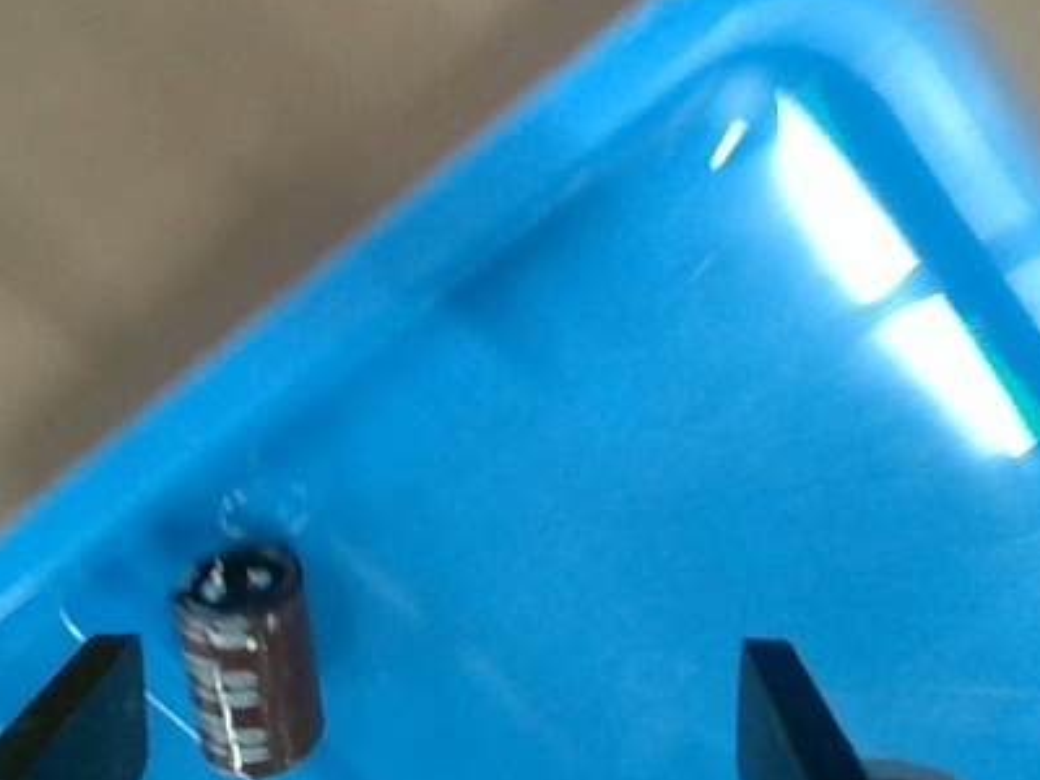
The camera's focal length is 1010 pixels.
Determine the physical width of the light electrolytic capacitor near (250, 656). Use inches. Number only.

1.0

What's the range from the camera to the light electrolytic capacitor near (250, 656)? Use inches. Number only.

8.2

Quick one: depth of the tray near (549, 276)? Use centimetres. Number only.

21.4

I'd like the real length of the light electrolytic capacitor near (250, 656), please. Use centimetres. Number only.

5.0

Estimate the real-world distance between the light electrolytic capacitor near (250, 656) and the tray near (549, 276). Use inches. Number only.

3.9

